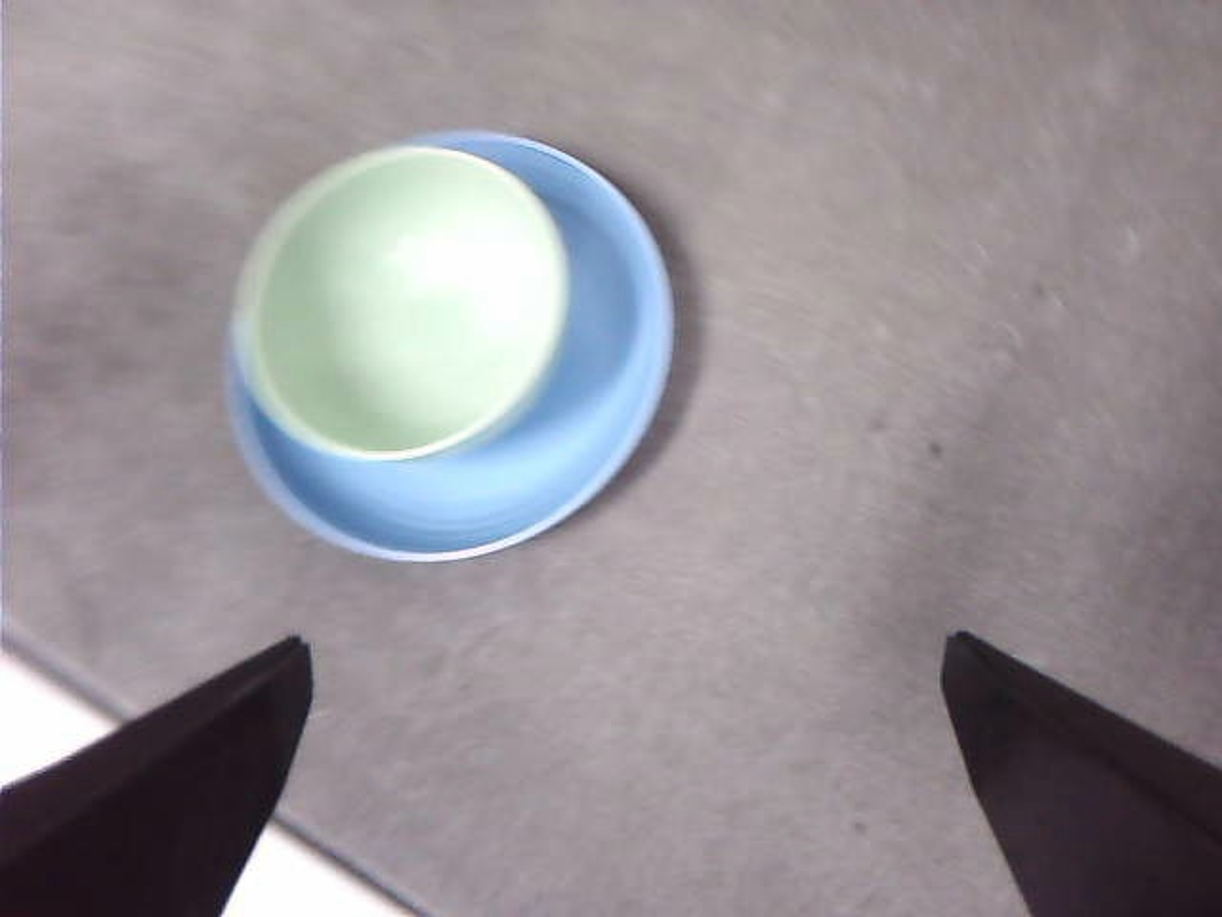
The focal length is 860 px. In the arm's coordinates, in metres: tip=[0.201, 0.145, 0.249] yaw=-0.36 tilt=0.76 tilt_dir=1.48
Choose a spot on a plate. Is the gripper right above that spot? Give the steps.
Plate: at (611, 365)
Spot straight below the gripper: (766, 735)
Gap right in the image ~ -0.059 m
Gap up in the image ~ 0.153 m
Image right, in the arm's axes = (cos(yaw), sin(yaw)) = (cos(-0.36), sin(-0.36)) = (0.936, -0.352)
Image up, in the arm's axes = (-sin(yaw), cos(yaw)) = (0.352, 0.936)
Move = gap right * image right + gap up * image up = -0.059 * (0.936, -0.352) + 0.153 * (0.352, 0.936) = (-0.001, 0.164) m
New position = tip + move = (0.201, 0.145) + (-0.001, 0.164) = (0.200, 0.309) m
Length of the move = sqrt((-0.001)**2 + 0.164**2) = 0.164 m
Lined up (within 0.02 m)? 0.164 >= 0.02, so no
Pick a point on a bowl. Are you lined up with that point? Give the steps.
Bowl: at (405, 304)
Spot straight below the gripper: (766, 735)
Gap right in the image ~ -0.152 m
Gap up in the image ~ 0.186 m
Image right, in the arm's axes = (cos(yaw), sin(yaw)) = (cos(-0.36), sin(-0.36)) = (0.936, -0.352)
Image up, in the arm's axes = (-sin(yaw), cos(yaw)) = (0.352, 0.936)
Move = gap right * image right + gap up * image up = -0.152 * (0.936, -0.352) + 0.186 * (0.352, 0.936) = (-0.077, 0.228) m
New position = tip + move = (0.201, 0.145) + (-0.077, 0.228) = (0.124, 0.373) m
Length of the move = sqrt((-0.077)**2 + 0.228**2) = 0.241 m
Lined up (within 0.02 m)? 0.241 >= 0.02, so no
